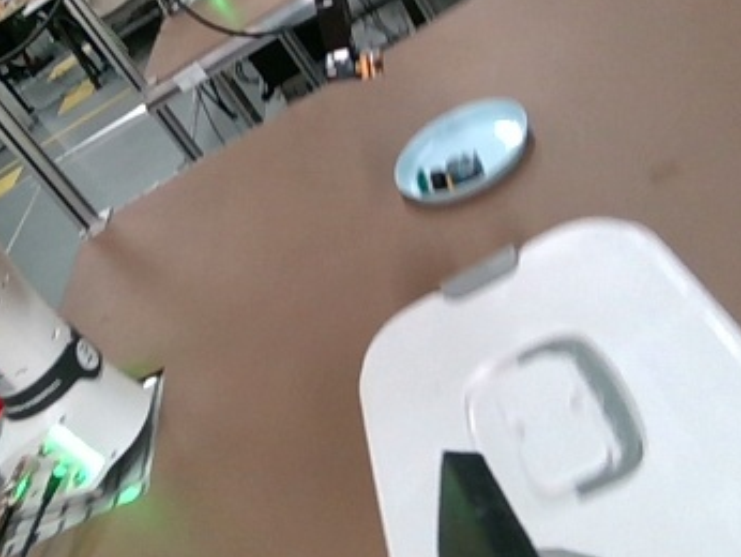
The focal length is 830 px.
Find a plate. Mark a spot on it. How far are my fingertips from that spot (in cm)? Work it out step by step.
Where the fingertips would meet: pixel (203, 468), depth ≈ 16.4 cm
Plate: pixel (463, 151), depth ≈ 106.5 cm
Forward = object depth − fingertip depth = 106.5 − 16.4 = 90.1 cm
Right of the fingertips ≈ 27.5 cm
Down from the fingertips ≈ -8.0 cm
Distance = √(forward² + right² + down²) = √(90.1² + 27.5² + (-8.0)²) = 94.5 cm
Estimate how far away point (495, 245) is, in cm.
90.7
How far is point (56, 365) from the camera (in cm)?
94.3
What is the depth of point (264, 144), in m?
1.476
